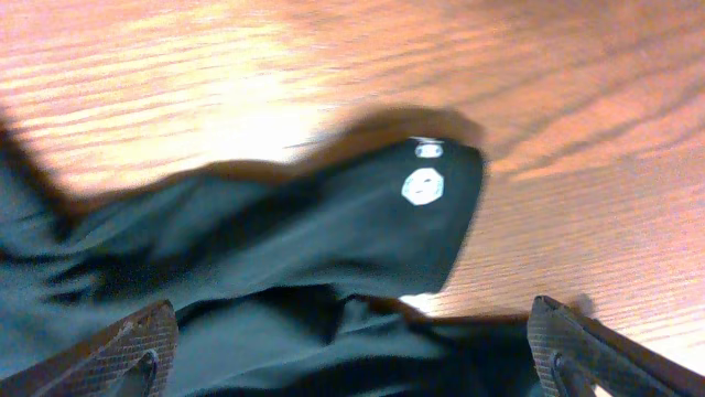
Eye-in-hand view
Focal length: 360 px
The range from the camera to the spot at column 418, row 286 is eight inches.
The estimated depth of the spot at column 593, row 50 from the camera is eight inches.
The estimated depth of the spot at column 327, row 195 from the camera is seven inches.
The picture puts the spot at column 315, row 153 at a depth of eight inches.
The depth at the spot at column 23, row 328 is nine inches.
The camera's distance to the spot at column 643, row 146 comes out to eight inches.
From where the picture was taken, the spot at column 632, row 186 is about nine inches away.
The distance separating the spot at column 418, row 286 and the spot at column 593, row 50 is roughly six inches.
